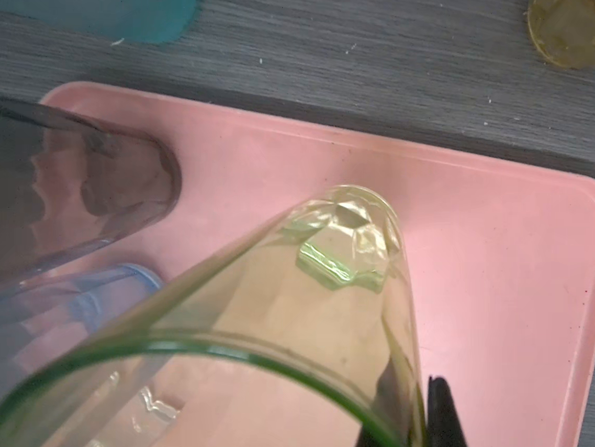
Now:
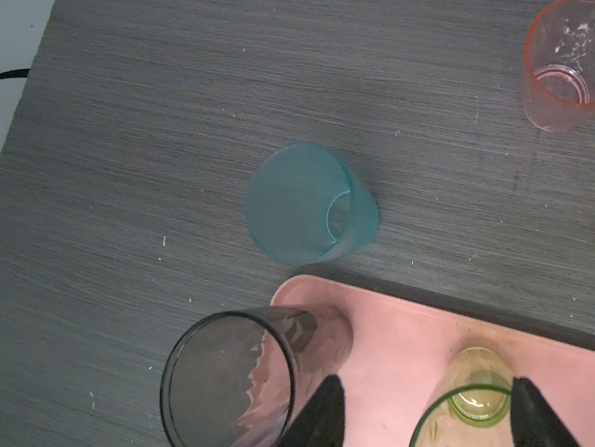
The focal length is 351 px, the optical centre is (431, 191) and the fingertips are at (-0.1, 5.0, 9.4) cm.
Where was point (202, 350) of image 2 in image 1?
out of view
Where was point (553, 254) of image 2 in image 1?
[464, 40]
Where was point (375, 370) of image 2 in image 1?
[221, 216]
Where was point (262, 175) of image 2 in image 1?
out of view
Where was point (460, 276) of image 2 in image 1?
[334, 78]
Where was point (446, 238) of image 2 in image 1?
[310, 21]
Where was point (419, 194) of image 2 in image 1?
out of view
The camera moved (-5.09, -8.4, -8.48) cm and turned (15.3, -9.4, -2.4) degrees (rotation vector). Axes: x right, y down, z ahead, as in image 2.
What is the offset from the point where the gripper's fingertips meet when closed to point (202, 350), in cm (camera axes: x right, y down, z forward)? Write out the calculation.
Same point in image 1: out of view, so can't triangulate
Depth ≈ 21.2 cm
Right of the camera ≈ -13.8 cm
Down from the camera ≈ 9.0 cm
From the fingertips = (right, down, depth) - fingertips = (-13.8, 9.0, 21.2) - (-0.1, 5.0, 9.4) = (-13.7, 4.0, 11.8) cm
Between the fingers? no
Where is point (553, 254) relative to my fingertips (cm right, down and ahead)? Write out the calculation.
Same point in image 1: (464, 40)
Lens distortion: small, but non-square pixels can throw off triangulation
Depth ≈ 33.0 cm
Right of the camera ≈ 11.5 cm
Down from the camera ≈ 5.5 cm
From the fingertips = (right, down, depth) - fingertips = (11.5, 5.5, 33.0) - (-0.1, 5.0, 9.4) = (11.6, 0.5, 23.6) cm
Between the fingers? no
